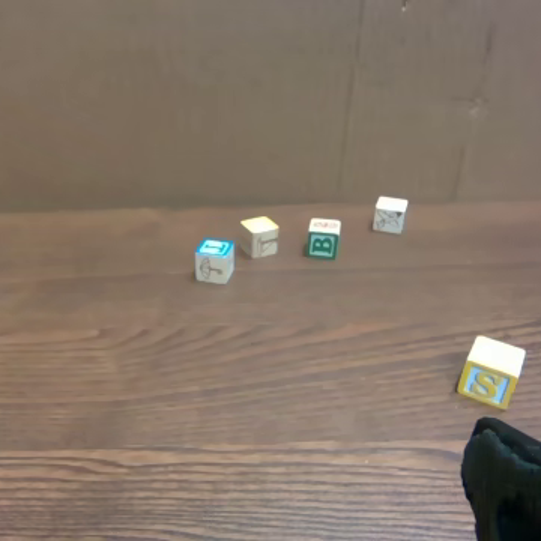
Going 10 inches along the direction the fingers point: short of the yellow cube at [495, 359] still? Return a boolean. false
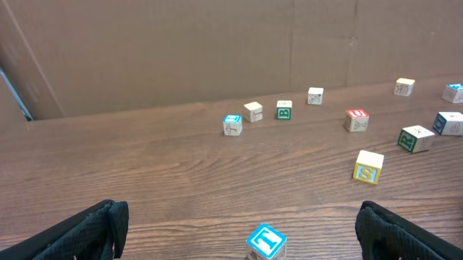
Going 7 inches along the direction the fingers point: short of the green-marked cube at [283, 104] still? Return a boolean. true
